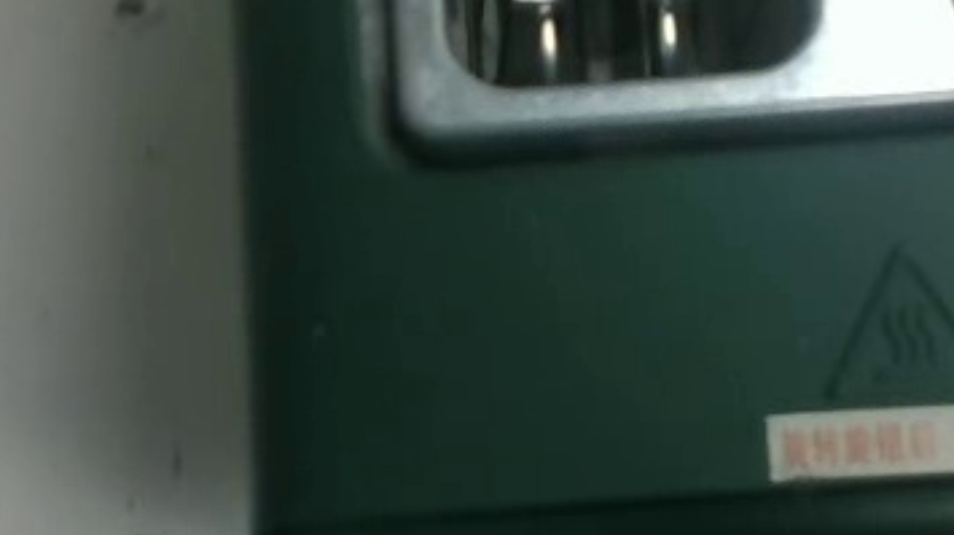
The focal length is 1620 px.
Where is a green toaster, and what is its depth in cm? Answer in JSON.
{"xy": [751, 401], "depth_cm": 15.5}
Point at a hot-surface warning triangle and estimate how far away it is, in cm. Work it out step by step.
Pixel: (909, 326)
Endpoints: (903, 251), (908, 404)
Apparent size = √((908 − 903)² + (404 − 251)²) = 153 px
True size ≈ 1.5 cm
Distance from the camera = focal length × true size ÷ apparent size = 1620 × 1.5 ÷ 153 = 15.9 cm
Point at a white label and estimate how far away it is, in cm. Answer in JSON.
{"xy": [933, 442], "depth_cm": 15.5}
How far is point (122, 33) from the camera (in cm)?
33.3
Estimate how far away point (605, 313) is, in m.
0.157
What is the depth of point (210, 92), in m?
0.332
